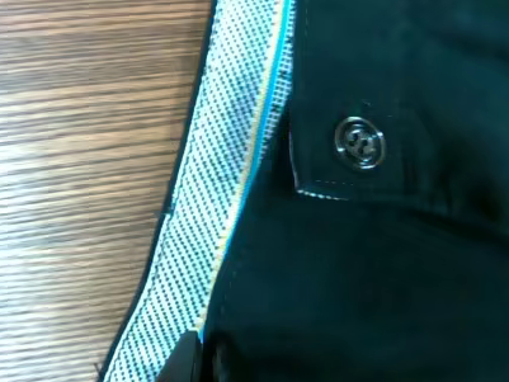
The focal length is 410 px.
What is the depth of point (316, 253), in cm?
12.0
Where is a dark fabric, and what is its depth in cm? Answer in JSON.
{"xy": [411, 311], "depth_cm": 12.6}
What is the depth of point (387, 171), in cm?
12.2
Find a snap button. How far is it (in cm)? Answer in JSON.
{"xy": [358, 136], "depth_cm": 12.0}
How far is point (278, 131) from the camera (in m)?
0.12
